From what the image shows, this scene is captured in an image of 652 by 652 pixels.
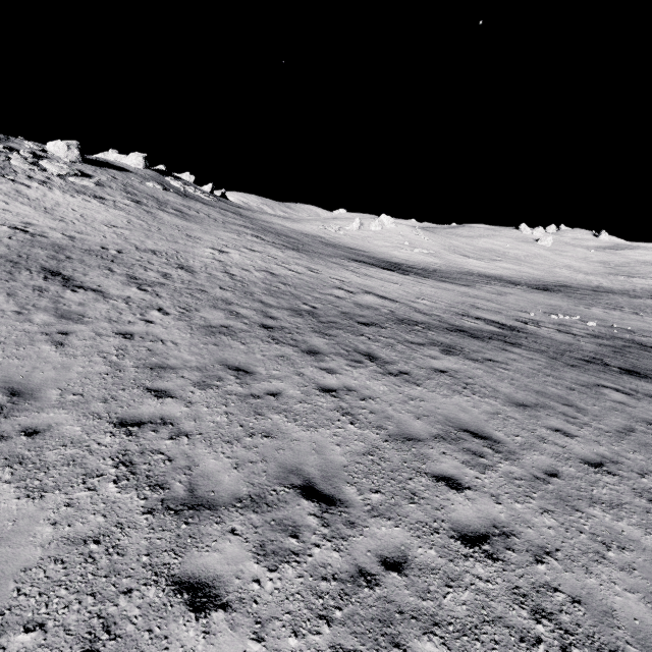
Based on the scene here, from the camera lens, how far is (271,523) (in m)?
4.40

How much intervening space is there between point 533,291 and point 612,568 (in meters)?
34.8

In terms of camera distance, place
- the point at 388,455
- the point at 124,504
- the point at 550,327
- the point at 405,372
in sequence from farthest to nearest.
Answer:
the point at 550,327 > the point at 405,372 > the point at 388,455 > the point at 124,504

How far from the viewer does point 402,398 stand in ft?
26.6

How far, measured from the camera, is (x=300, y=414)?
268 inches

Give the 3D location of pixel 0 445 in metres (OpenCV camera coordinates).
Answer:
(-4.88, 1.79, 4.89)

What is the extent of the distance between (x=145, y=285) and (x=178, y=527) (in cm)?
1119

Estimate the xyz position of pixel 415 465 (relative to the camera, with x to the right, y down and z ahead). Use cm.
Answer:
(162, 252, 591)

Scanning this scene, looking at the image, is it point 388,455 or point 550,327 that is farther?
point 550,327

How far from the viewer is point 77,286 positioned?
11648 mm

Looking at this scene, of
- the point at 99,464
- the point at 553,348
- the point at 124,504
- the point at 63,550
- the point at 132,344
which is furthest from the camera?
the point at 553,348

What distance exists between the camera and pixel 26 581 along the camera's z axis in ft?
11.0

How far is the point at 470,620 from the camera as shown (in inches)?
144

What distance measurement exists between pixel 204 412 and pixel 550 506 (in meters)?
6.37

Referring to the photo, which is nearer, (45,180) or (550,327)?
(550,327)

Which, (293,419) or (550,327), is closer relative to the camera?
(293,419)

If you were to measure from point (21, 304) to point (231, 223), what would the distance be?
28919mm

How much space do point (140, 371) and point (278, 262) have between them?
52.5 feet

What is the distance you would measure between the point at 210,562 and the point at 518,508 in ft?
15.5

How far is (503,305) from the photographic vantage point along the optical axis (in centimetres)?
2312

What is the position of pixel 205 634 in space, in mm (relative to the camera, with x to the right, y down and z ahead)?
(-1180, 3011, 3186)

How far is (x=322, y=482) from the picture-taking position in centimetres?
520

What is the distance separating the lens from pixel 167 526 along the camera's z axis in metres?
4.13
